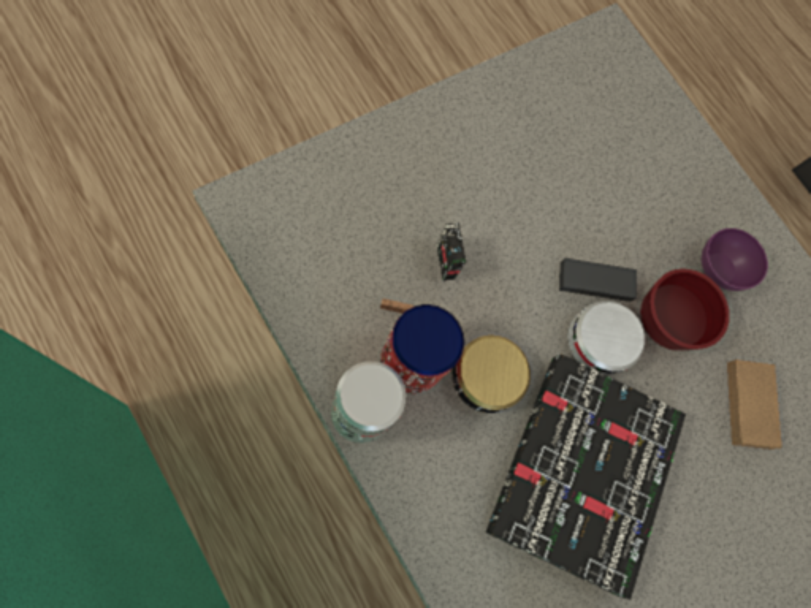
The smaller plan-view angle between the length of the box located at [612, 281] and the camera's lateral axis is 6 degrees.
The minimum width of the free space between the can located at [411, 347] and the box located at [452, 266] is 7 cm.
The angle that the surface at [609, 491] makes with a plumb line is 90 degrees.
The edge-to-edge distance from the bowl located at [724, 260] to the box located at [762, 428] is 9 cm.
